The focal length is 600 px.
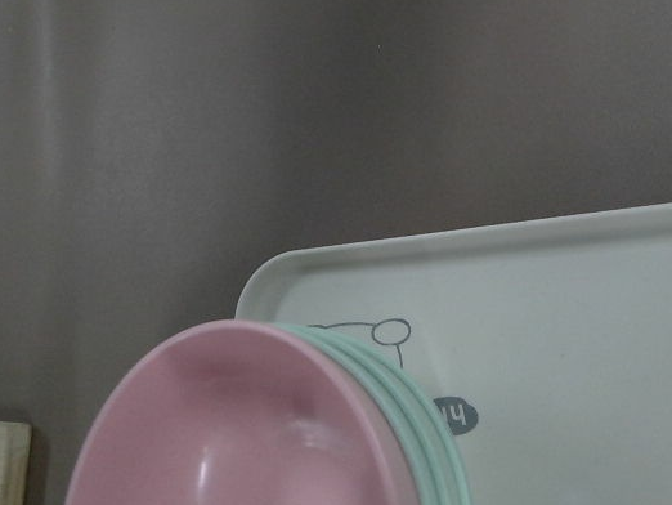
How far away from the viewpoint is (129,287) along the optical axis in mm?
354

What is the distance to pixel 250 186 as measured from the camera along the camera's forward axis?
0.331 meters

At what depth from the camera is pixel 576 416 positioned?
0.777ft

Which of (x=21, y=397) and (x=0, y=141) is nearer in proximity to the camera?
(x=21, y=397)

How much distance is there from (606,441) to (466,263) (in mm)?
92

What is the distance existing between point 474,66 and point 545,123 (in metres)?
0.047

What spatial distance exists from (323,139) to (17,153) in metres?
0.241

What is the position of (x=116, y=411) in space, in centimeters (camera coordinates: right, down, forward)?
(-7.8, 5.7, 21.7)

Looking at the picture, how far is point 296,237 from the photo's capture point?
1.022ft

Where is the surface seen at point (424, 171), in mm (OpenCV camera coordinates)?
(43, -39, 287)

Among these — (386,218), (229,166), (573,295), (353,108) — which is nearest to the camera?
(573,295)

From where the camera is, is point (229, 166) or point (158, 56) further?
point (158, 56)

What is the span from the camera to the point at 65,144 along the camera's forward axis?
1.324 ft

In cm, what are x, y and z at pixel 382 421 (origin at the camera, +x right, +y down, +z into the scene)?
(1.4, 4.9, 17.3)

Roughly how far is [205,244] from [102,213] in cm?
8.4

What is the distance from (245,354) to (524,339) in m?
0.120

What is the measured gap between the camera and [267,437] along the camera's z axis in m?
0.226

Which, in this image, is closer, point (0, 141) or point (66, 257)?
point (66, 257)

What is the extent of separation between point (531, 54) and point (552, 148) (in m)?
0.049

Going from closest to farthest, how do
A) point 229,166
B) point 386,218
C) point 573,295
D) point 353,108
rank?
point 573,295 → point 386,218 → point 353,108 → point 229,166

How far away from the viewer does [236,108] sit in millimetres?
346

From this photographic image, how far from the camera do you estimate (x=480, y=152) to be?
0.908 feet

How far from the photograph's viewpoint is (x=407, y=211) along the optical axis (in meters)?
0.287
